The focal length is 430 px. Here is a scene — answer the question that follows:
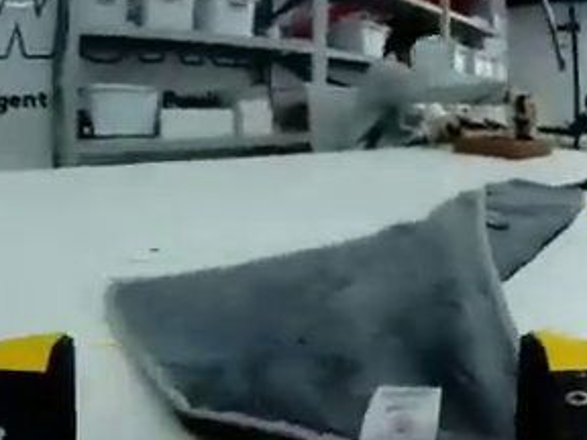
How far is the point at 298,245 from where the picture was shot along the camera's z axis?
377 millimetres

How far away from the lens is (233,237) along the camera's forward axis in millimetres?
399

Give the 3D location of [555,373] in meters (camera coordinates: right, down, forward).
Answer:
(0.059, 0.038, 0.082)

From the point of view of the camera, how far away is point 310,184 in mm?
615

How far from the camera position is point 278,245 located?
379 mm

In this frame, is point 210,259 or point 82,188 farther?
point 82,188

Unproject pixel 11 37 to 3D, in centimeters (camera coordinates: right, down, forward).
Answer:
(-151.3, -90.1, 178.4)

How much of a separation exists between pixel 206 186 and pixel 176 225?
17.4 centimetres

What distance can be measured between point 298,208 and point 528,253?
255 millimetres

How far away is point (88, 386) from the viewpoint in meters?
0.19

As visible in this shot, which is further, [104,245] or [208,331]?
[104,245]

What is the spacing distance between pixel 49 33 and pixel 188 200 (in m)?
2.03

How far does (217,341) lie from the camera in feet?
0.73

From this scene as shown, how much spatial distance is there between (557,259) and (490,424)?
213 millimetres

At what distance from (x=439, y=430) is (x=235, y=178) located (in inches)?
21.45

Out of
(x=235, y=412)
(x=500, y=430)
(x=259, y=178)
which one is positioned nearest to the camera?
(x=500, y=430)

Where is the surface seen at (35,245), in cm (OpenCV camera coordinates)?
(-24.0, 3.2, 35.5)

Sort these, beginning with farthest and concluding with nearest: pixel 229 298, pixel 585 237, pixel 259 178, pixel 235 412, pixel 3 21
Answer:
pixel 3 21 → pixel 259 178 → pixel 585 237 → pixel 229 298 → pixel 235 412

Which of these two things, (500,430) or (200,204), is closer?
(500,430)

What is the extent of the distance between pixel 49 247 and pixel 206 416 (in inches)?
10.18

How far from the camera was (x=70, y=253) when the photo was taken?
0.34m

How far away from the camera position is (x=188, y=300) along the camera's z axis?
0.887ft

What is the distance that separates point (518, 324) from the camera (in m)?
0.23
